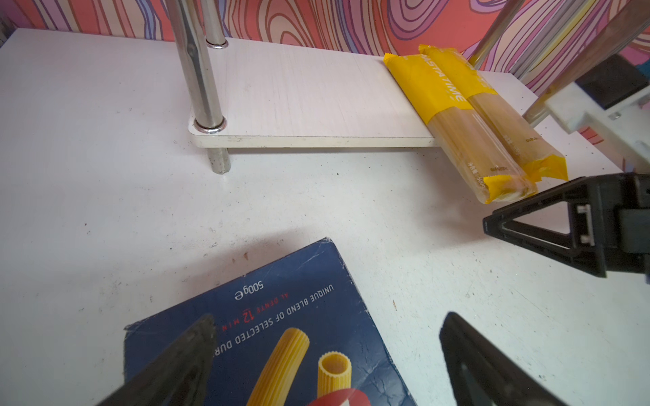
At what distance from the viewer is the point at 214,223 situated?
24.9 centimetres

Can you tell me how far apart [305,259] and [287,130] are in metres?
0.146

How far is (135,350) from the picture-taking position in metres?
0.126

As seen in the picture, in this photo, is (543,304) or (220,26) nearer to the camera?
(543,304)

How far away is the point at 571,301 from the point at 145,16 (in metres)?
0.781

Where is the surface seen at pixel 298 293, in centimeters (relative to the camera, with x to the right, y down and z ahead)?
(-2.0, 6.2, 16.0)

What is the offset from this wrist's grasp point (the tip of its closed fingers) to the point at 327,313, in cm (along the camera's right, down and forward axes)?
(0.1, 2.3, 6.3)

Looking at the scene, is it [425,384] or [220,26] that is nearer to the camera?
[425,384]

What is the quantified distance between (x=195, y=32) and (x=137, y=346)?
19.8 cm

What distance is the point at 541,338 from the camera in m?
0.254

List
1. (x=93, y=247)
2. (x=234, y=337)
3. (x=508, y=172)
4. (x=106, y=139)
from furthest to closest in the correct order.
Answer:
(x=106, y=139)
(x=508, y=172)
(x=93, y=247)
(x=234, y=337)

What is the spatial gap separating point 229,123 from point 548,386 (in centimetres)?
41.4

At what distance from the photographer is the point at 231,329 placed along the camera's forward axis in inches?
5.55

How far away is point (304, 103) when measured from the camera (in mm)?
290

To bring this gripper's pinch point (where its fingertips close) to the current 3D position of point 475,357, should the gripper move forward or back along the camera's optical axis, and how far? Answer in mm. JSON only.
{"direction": "back", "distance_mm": 24}

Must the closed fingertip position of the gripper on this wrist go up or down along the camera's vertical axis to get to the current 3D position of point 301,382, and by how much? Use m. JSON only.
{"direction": "down", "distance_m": 0.051}

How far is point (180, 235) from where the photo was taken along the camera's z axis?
0.770ft

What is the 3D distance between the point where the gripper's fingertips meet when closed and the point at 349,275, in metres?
0.081

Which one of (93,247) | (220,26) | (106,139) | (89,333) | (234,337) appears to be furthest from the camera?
(220,26)

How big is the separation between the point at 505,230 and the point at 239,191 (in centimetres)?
28.2

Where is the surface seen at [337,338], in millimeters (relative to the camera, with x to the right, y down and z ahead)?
(7, 87, 150)

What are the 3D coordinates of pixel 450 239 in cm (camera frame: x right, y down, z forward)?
(16.3, 5.0, 30.3)

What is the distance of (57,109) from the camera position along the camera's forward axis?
287 mm

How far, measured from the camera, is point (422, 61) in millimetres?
367

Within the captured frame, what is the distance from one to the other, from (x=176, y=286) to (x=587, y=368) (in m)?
0.435

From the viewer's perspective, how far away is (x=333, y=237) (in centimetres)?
26.8
